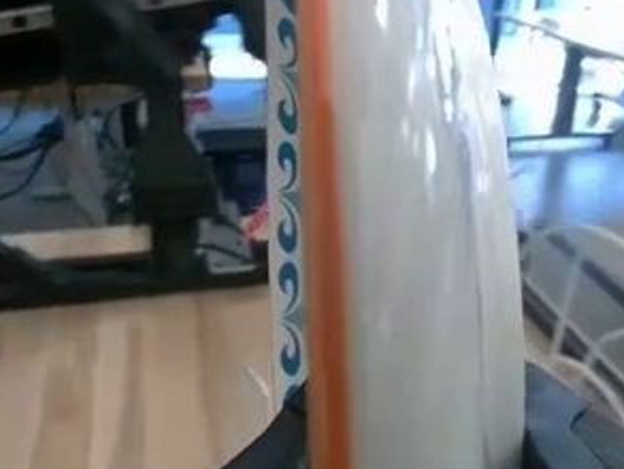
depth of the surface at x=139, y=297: 77.2cm
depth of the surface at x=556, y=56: 389.0cm
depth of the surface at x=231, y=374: 64.9cm
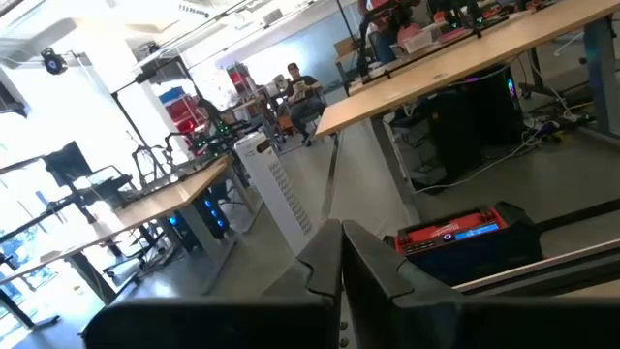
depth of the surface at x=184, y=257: 300.2cm
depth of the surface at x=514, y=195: 171.7cm
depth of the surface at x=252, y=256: 245.5cm
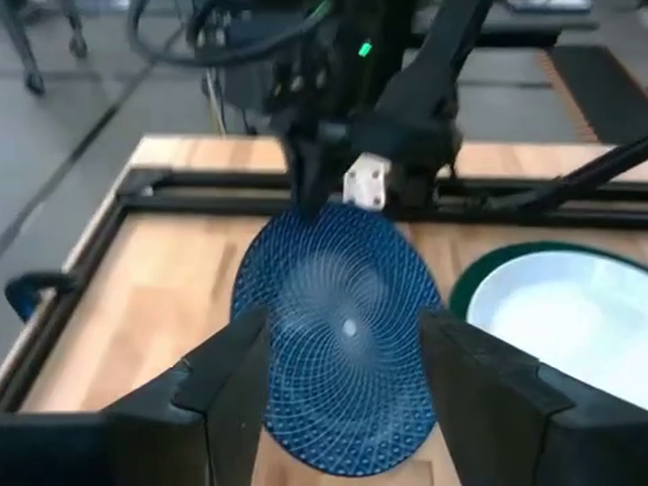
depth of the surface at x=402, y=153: 28.2cm
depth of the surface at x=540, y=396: 6.4cm
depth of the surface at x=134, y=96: 252.2cm
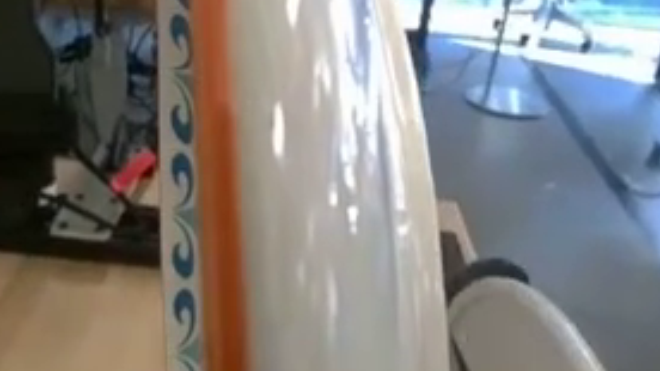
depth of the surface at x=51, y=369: 50.4cm
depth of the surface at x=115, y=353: 53.2cm
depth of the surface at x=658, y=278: 249.4cm
